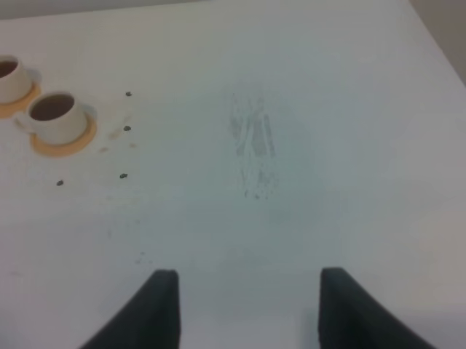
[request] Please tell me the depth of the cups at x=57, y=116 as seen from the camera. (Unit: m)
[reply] 0.505
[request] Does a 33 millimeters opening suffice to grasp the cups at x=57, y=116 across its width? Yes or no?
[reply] No.
